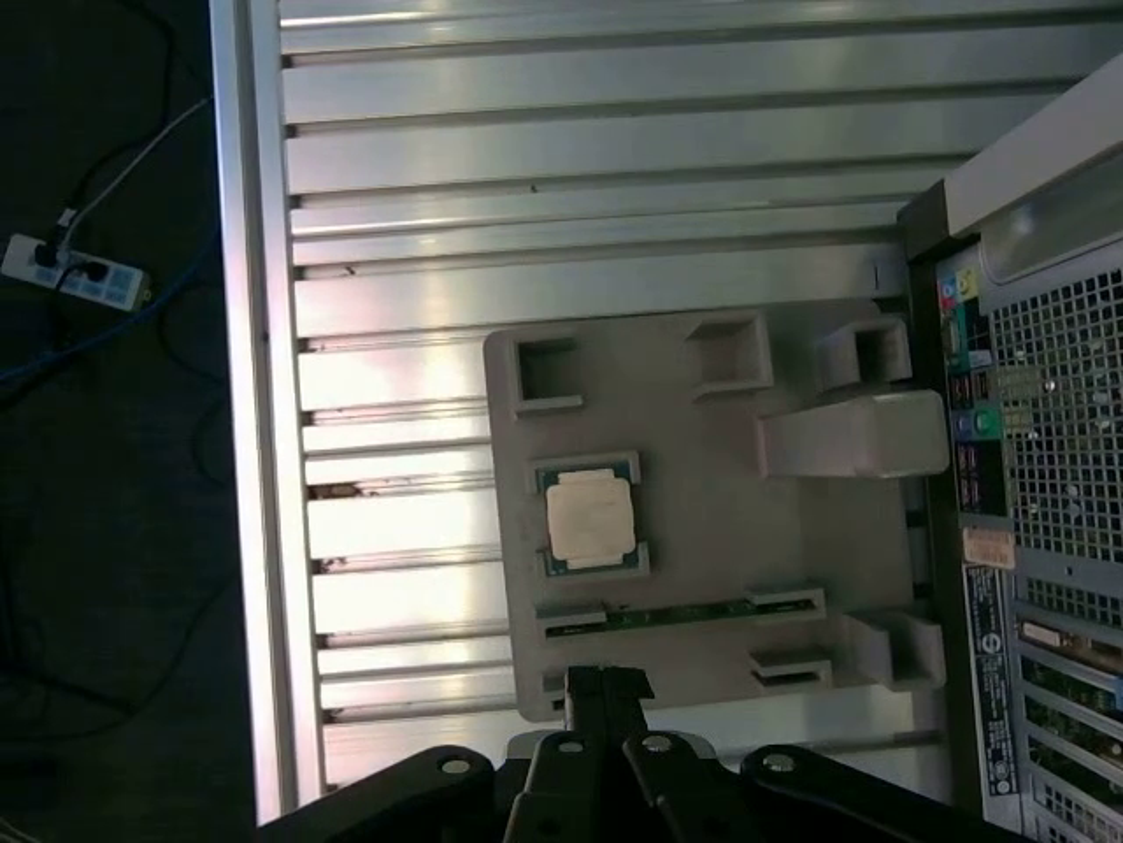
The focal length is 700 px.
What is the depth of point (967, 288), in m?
0.341
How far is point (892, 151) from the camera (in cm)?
38.5
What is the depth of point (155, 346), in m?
1.161
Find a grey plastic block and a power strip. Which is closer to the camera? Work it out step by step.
Grey plastic block: pixel (890, 434), depth ≈ 23.3 cm
Power strip: pixel (123, 290), depth ≈ 115.7 cm
Comparison: 23.3 < 115.7
Closer to the camera: grey plastic block
